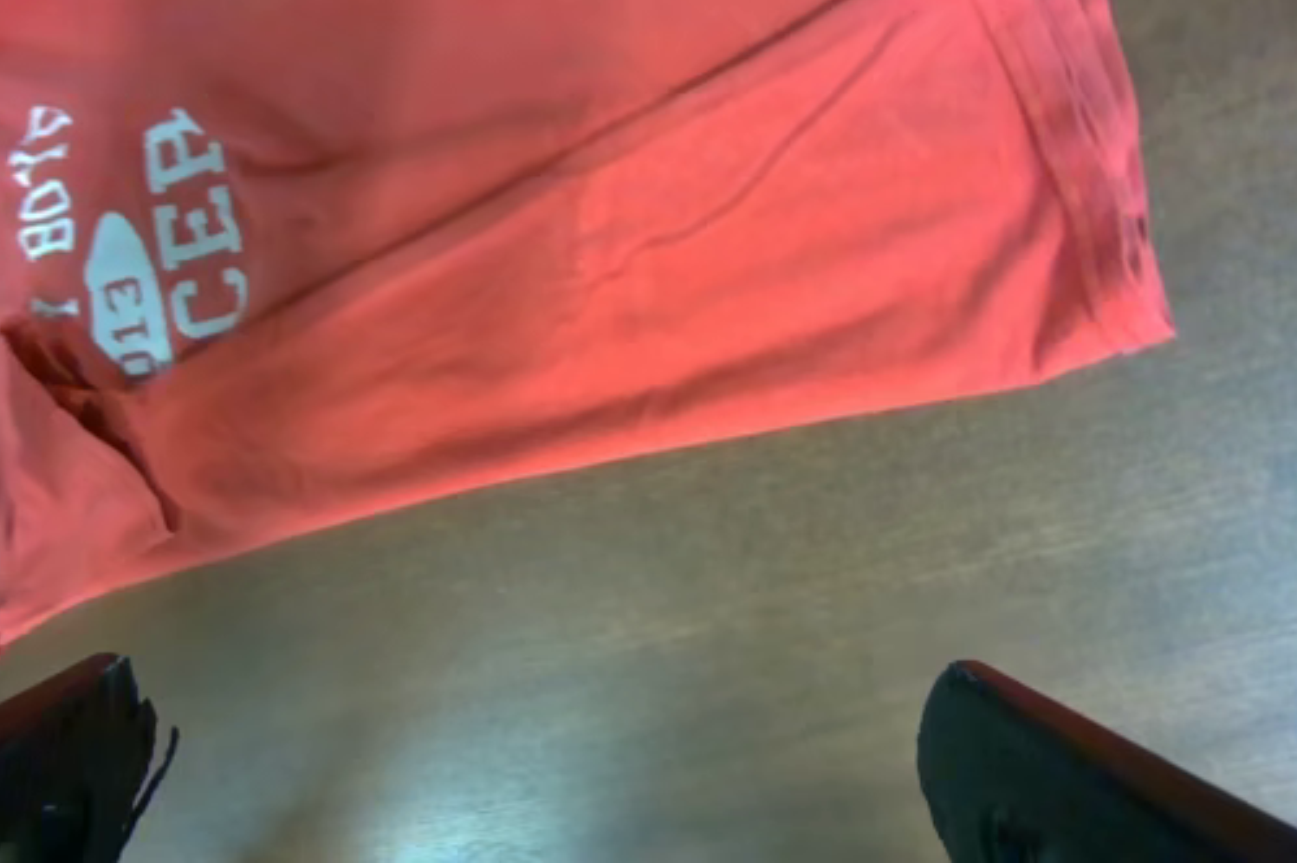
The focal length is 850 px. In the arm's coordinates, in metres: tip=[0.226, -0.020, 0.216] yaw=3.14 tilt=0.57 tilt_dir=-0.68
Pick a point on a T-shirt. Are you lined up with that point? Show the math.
T-shirt: pixel (388, 217)
Spot straight below the gripper: (825, 443)
Gap right in the image ≈ -0.185 m
Gap up in the image ≈ 0.088 m
Image right, in the arm's axes = (cos(yaw), sin(yaw)) = (cos(3.14), sin(3.14)) = (-1.000, 0.002)
Image up, in the arm's axes = (-sin(yaw), cos(yaw)) = (-0.002, -1.000)
Move = gap right × image right + gap up × image up = -0.185 × (-1.000, 0.002) + 0.088 × (-0.002, -1.000) = (0.185, -0.088) m
Target = tip + move = (0.226, -0.020) + (0.185, -0.088) = (0.411, -0.108) m
Distance to move = √(0.185² + (-0.088)²) = 0.205 m
Lined up (within 0.02 m)? 0.205 ≥ 0.02, so no
